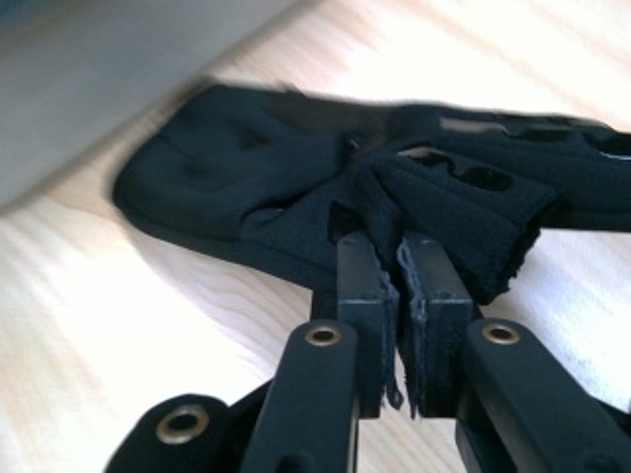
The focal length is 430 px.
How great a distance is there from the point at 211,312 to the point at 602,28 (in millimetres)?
244

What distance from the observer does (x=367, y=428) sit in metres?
0.154

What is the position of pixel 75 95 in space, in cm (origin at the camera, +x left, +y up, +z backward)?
(10.9, 6.5, -20.4)

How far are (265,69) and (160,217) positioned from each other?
10.7 cm

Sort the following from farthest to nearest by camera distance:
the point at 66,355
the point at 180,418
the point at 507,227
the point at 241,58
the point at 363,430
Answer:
the point at 241,58 → the point at 66,355 → the point at 363,430 → the point at 507,227 → the point at 180,418

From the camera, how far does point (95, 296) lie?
200mm

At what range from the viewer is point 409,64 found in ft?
0.747

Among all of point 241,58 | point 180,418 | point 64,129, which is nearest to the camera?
point 180,418

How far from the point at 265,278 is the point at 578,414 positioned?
0.148 m

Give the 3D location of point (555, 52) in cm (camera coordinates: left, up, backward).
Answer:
(-12.5, 9.7, -21.4)

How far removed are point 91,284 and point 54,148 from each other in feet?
0.232

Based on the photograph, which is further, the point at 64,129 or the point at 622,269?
the point at 64,129

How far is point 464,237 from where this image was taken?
9.5 centimetres

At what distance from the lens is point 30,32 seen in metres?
0.173

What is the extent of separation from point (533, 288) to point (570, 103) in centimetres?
10.0

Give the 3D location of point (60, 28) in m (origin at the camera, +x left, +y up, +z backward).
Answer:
(0.102, 0.083, -0.178)

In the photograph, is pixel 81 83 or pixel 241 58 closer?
pixel 81 83

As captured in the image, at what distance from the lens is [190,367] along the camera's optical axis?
6.99 inches

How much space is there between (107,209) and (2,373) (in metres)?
0.083

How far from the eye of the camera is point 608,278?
6.33 inches

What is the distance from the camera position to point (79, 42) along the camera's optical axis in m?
0.187

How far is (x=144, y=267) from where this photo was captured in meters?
0.202

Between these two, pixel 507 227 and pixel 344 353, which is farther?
pixel 507 227
